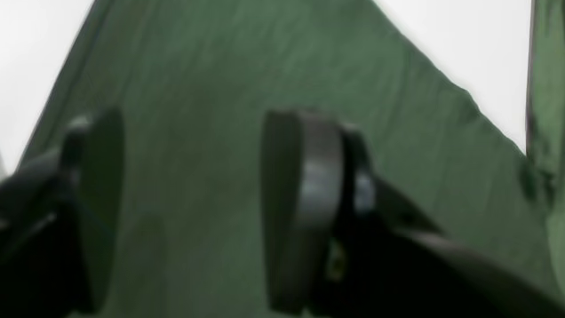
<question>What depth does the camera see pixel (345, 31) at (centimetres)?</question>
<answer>About 30.9 centimetres.</answer>
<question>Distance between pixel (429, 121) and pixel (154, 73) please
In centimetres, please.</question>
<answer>That's roughly 22.7 centimetres.</answer>
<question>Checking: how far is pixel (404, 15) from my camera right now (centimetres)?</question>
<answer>Roughly 35.3 centimetres from the viewpoint.</answer>
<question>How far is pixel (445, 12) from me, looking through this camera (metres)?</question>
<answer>The camera is 0.390 metres from pixel (445, 12).</answer>
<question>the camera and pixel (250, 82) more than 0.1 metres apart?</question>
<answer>yes</answer>
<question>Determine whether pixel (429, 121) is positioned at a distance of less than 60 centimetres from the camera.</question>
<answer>yes</answer>
